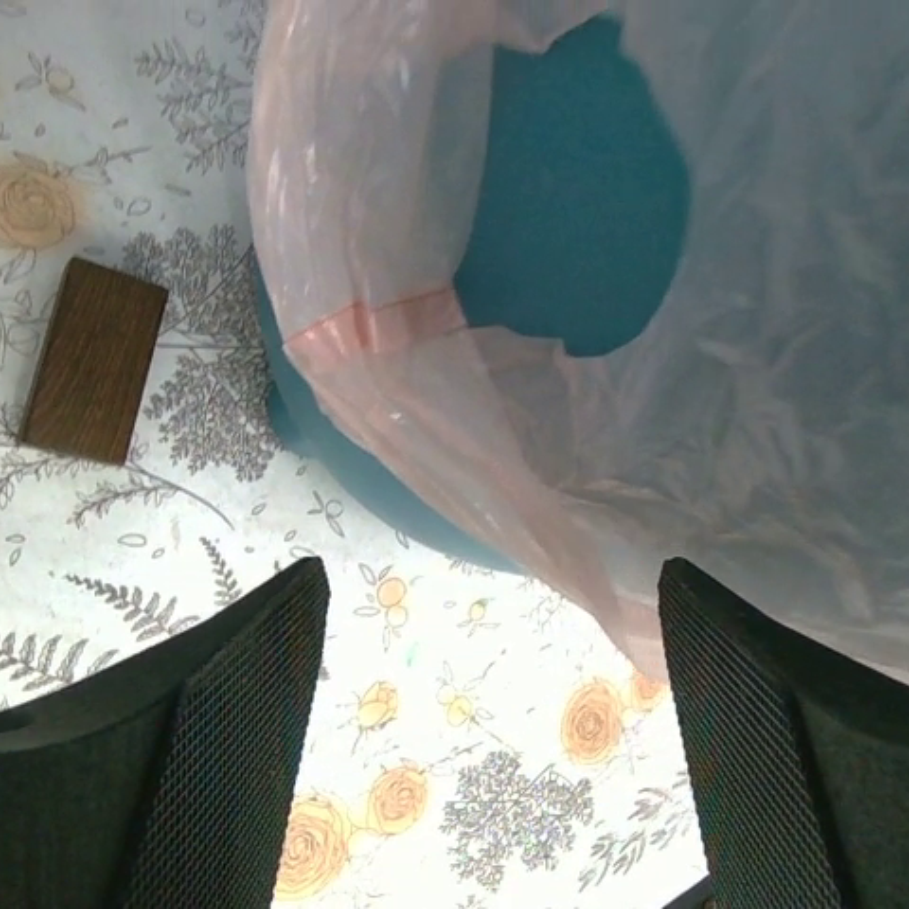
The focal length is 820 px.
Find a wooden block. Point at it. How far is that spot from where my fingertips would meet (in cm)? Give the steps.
Where the fingertips would meet: at (495, 566), depth ≈ 14.9 cm
Wooden block: at (88, 389), depth ≈ 24.8 cm
Ahead = object depth − fingertip depth = 24.8 − 14.9 = 9.9 cm
Right of the fingertips ≈ -12.6 cm
Down from the fingertips ≈ -4.1 cm
Total distance = √(ahead² + right² + down²) = √(9.9² + (-12.6)² + (-4.1)²) = 16.5 cm
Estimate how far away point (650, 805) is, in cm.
40.8
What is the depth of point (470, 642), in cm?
34.7
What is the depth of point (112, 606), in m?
0.26
